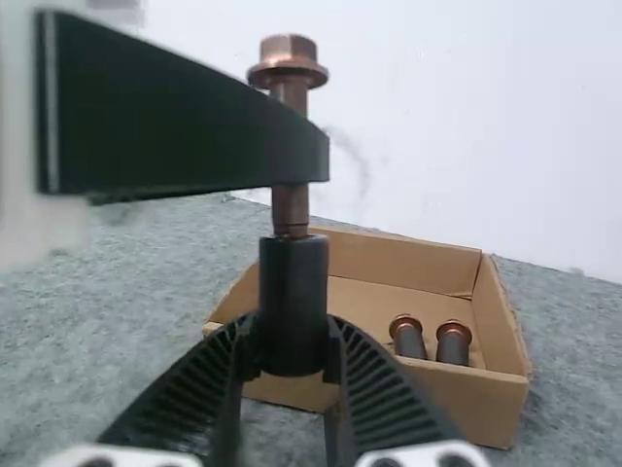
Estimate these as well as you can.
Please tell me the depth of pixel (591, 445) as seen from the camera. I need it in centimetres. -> 21.9
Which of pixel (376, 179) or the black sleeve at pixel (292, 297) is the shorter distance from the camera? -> black sleeve at pixel (292, 297)
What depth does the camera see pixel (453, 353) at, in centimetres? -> 25.5
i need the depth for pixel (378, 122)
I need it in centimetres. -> 45.8
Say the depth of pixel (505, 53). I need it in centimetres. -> 38.8
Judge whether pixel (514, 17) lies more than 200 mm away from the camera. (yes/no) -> Yes.
